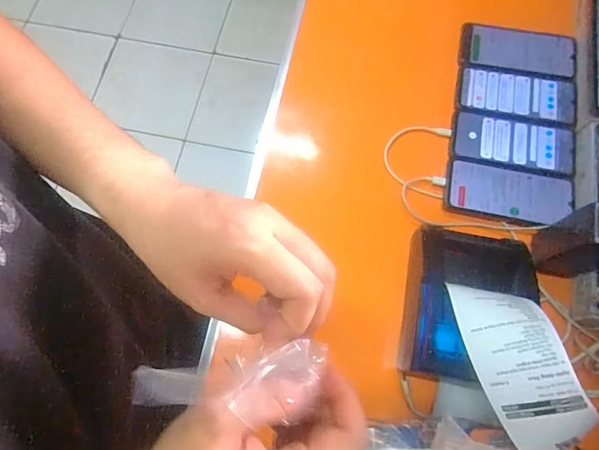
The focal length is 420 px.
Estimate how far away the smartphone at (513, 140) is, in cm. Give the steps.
Opposite edges: (453, 133), (574, 154)
Real size across the line of sight: about 16.8 cm
Apparent size = sqrt((574 - 453)^2 + (154 - 133)^2) = 123 px
Depth = focal length * real size / apparent size = 420 * 16.8 / 123 = 57.4 cm
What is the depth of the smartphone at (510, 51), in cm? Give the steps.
Opposite edges: (460, 41), (575, 59)
Real size across the line of sight: about 16.7 cm
Apparent size = sqrt((575 - 460)^2 + (59 - 41)^2) = 116 px
Depth = focal length * real size / apparent size = 420 * 16.7 / 116 = 60.5 cm
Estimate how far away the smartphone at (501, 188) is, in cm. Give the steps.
Opposite edges: (445, 185), (572, 208)
Real size across the line of sight: about 16.8 cm
Apparent size = sqrt((572 - 445)^2 + (208 - 185)^2) = 129 px
Depth = focal length * real size / apparent size = 420 * 16.8 / 129 = 54.7 cm
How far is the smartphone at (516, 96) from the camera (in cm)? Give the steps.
Opposite edges: (457, 87), (575, 106)
Real size across the line of sight: about 17.0 cm
Apparent size = sqrt((575 - 457)^2 + (106 - 87)^2) = 120 px
Depth = focal length * real size / apparent size = 420 * 17.0 / 120 = 59.5 cm
